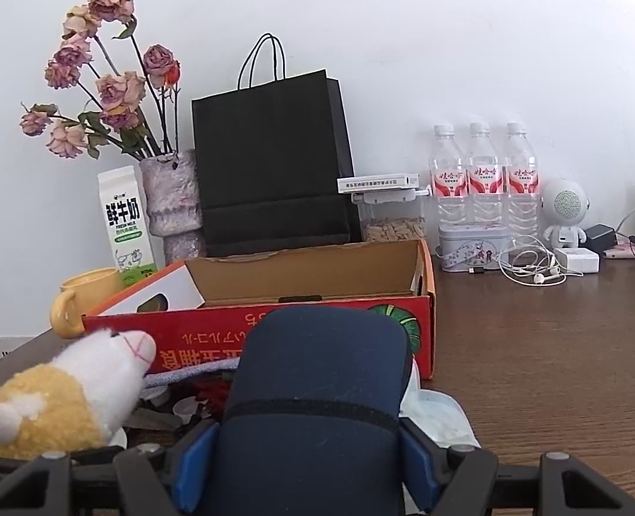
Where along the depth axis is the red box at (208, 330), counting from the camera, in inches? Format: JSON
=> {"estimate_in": 14.1}
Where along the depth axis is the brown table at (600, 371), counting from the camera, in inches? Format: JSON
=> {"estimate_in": 11.9}
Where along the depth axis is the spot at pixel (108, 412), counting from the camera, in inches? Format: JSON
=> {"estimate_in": 7.1}
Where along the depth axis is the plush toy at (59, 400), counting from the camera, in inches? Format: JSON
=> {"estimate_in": 6.3}
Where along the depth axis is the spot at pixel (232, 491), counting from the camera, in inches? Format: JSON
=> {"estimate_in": 4.2}
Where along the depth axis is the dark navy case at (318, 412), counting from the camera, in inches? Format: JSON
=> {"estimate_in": 4.8}
